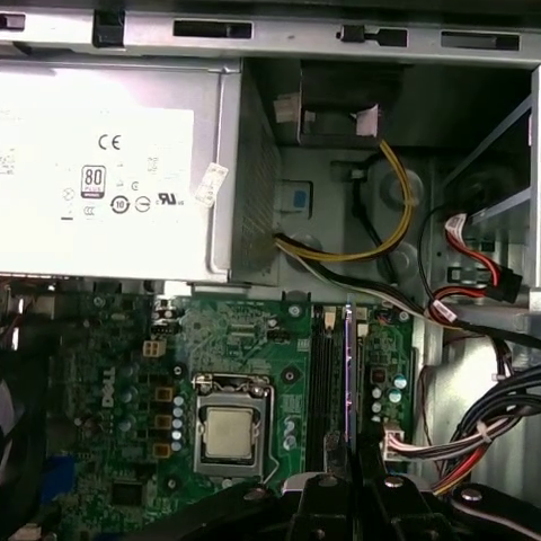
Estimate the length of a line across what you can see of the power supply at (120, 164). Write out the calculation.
Actual span ≈ 7.8 cm
Edges: (118, 276), (122, 60)
Apparent span = √((122 - 118)² + (276 - 60)²) = 216 px
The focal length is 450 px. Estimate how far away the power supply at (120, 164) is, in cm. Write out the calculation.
Distance from the camera = focal length · actual span / apparent span = 450 · 7.8 / 216 = 16.2 cm
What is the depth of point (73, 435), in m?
0.295
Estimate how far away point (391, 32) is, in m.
0.152
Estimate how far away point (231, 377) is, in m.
0.295
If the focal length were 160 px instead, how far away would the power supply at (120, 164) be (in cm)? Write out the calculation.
Distance from the camera = focal length · actual span / apparent span = 160 · 7.8 / 216 = 5.8 cm
